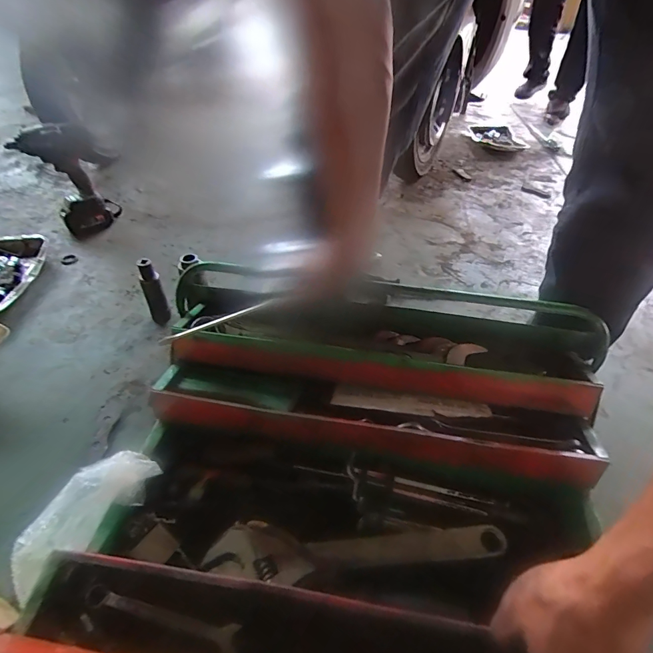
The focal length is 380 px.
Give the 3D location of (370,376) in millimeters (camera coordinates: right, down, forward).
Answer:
(63, 70, 543)

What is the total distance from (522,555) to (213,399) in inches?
17.16

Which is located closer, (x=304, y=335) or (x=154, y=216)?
(x=304, y=335)

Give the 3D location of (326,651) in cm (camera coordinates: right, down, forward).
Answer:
(0.0, 28.8, 34.1)

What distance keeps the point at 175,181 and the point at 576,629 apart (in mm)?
1514

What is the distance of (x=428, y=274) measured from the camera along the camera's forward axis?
0.986 meters

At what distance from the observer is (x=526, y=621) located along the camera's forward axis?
0.860 ft

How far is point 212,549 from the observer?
0.461 m

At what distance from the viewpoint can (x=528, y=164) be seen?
1.540 meters

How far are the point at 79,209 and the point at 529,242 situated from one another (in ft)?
4.136

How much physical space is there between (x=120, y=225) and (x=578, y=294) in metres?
1.114

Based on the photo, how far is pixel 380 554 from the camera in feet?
1.511

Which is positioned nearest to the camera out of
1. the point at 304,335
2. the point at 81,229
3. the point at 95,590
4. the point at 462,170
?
the point at 95,590

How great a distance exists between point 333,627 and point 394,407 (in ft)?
0.771

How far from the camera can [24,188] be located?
3.991ft

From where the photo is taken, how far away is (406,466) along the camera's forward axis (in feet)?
1.726

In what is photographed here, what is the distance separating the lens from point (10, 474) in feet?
1.842

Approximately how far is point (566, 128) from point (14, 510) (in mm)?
2553

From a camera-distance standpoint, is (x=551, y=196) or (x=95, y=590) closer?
(x=95, y=590)

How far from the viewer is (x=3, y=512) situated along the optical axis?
20.84 inches

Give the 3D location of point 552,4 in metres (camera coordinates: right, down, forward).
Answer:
(1.156, -1.643, 1.964)

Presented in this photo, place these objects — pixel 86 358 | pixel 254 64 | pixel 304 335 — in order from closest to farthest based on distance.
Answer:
pixel 304 335 → pixel 86 358 → pixel 254 64
